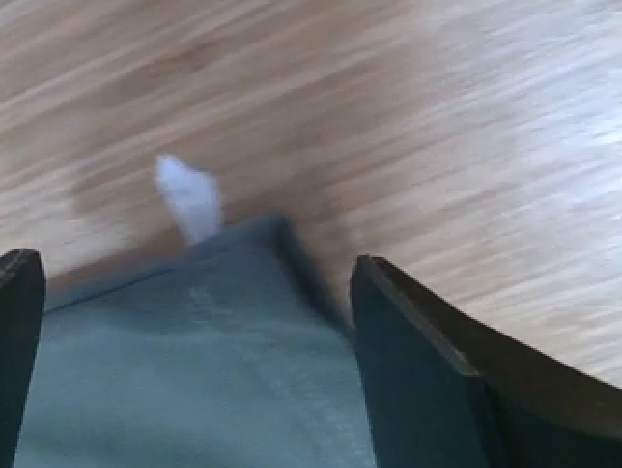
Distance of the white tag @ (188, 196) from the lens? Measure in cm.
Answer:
It's 15.7 centimetres away.
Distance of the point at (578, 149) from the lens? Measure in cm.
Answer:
It's 15.3 centimetres away.
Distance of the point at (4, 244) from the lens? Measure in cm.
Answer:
It's 16.2 centimetres away.
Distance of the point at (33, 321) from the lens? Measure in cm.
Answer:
It's 13.9 centimetres away.
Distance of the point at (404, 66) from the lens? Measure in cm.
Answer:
It's 14.7 centimetres away.
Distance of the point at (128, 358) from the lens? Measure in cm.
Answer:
It's 17.3 centimetres away.
